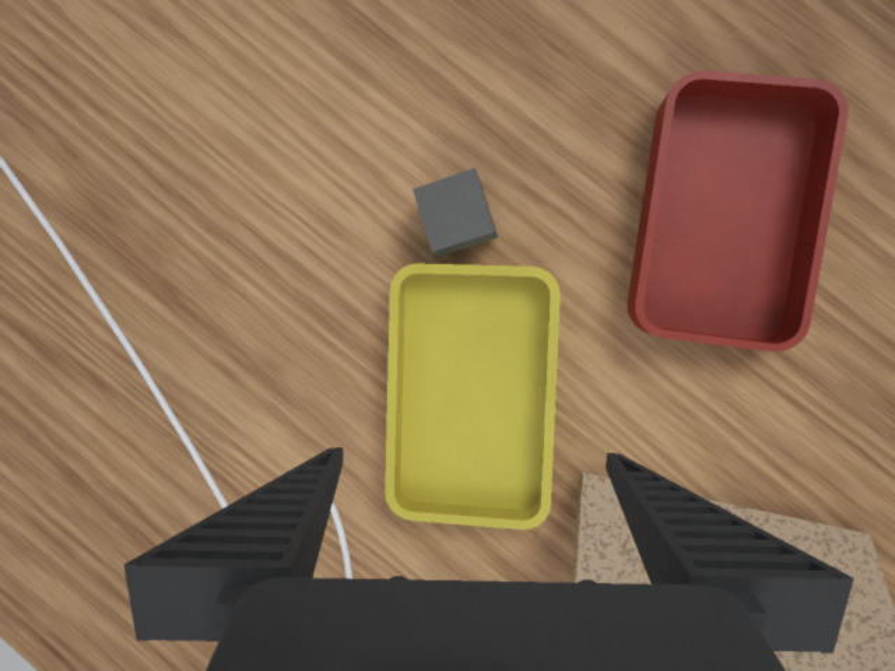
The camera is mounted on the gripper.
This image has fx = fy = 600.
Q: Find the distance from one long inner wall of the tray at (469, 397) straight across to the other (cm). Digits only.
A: 8.4
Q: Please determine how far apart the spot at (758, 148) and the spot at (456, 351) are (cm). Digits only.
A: 19.9
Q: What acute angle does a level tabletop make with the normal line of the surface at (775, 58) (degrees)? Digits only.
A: 90
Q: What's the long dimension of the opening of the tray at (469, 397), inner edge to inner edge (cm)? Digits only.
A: 13.7
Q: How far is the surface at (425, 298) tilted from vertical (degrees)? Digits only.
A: 90
